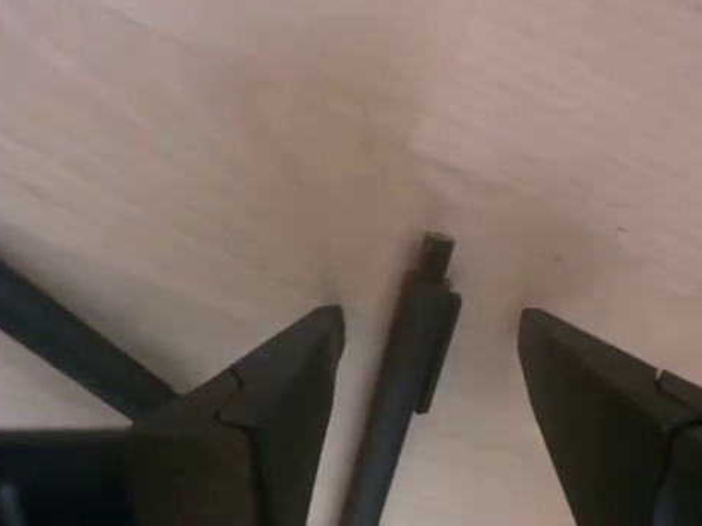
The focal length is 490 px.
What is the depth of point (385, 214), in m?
0.096
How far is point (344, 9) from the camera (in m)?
0.084
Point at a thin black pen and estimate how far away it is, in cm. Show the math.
Position in the image: (409, 353)
Endpoints: (378, 376), (433, 391)
Size in pixels = sqrt((433 - 378)^2 + (391 - 376)^2) = 57 px
Physical size ≈ 1.2 cm
Distance from the camera = focal length * physical size / size in pixels = 490 * 1.2 / 57 = 10.3 cm
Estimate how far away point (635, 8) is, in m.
0.086
